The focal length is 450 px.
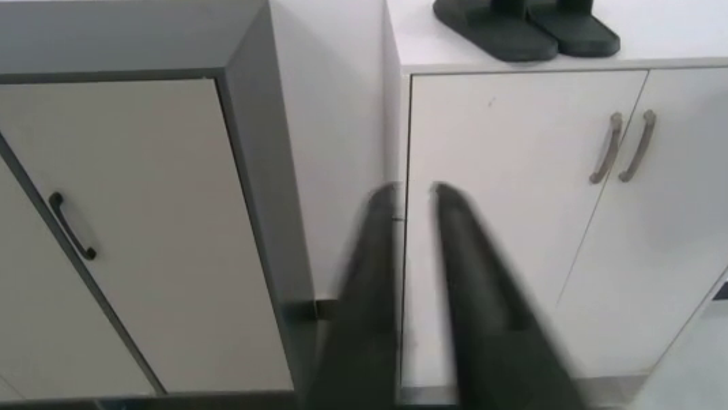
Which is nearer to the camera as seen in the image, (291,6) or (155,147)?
(155,147)

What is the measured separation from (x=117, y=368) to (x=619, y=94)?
85.9cm

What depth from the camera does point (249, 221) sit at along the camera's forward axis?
0.559 metres

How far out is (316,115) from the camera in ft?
2.618

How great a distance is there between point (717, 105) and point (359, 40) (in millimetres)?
485

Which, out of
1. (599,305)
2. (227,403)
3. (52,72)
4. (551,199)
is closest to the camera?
(52,72)

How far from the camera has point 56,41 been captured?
518mm

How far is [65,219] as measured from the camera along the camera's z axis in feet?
1.855

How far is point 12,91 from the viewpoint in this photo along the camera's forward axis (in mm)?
461

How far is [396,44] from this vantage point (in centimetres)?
49.5

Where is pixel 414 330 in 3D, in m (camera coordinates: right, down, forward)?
(0.080, 0.201, 0.715)

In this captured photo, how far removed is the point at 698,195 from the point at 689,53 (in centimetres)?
20.4

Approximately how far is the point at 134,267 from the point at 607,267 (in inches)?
26.51

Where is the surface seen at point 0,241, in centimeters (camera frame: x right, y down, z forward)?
(-46.8, 4.7, 58.9)

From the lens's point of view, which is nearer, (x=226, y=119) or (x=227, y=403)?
(x=226, y=119)

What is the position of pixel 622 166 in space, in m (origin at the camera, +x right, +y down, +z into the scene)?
(0.314, -0.046, 0.535)

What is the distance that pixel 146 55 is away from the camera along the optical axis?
1.563 ft

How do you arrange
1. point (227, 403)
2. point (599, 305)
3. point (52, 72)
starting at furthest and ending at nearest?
point (227, 403), point (599, 305), point (52, 72)

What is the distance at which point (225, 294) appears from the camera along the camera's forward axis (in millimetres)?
650

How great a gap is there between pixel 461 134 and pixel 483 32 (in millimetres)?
110

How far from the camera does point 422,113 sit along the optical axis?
47.8 cm

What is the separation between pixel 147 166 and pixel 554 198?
1.596ft
